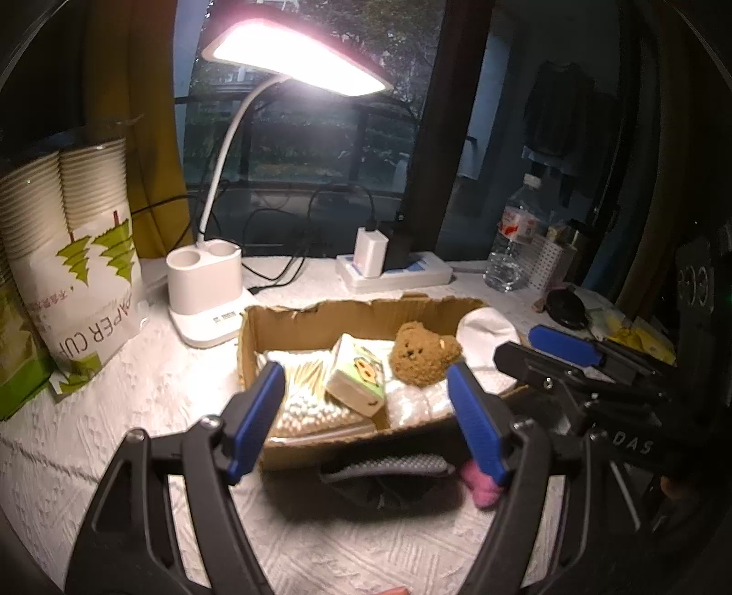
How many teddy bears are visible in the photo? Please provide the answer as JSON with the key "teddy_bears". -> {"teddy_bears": 1}
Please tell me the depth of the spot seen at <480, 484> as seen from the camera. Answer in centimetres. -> approx. 16.5 cm
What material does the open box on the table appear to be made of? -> Brown cardboard
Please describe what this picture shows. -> The picture shows black gripper jaws with blue pads in front of an open box holding a small brown teddy bear and other items, on a white-covered table with a lit desk lamp, packaged paper cups and a plastic bottle near a window.
